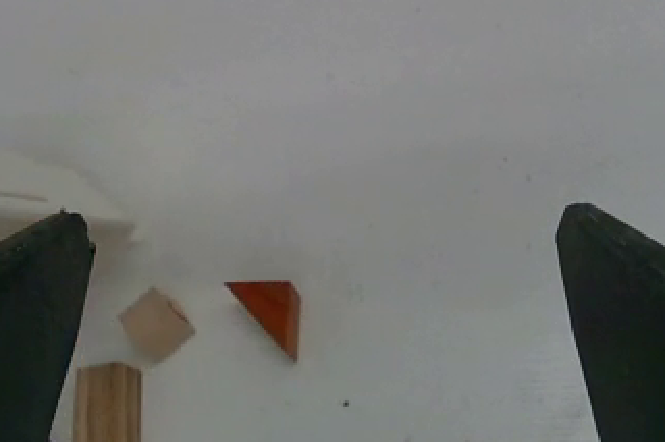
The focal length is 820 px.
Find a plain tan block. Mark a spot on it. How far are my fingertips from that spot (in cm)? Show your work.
Where the fingertips would meet: pixel (322, 226), depth ~ 14.9 cm
Plain tan block: pixel (109, 393), depth ~ 48.3 cm
Forward = object depth - fingertip depth = 48.3 - 14.9 = 33.4 cm
Right of the fingertips ~ -13.8 cm
Down from the fingertips ~ 14.2 cm
Straight-line distance = sqrt(forward**2 + right**2 + down**2) = sqrt(33.4**2 + (-13.8)**2 + 14.2**2) = 38.8 cm
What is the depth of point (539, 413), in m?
0.434
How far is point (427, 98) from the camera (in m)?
0.552
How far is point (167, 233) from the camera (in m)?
0.562
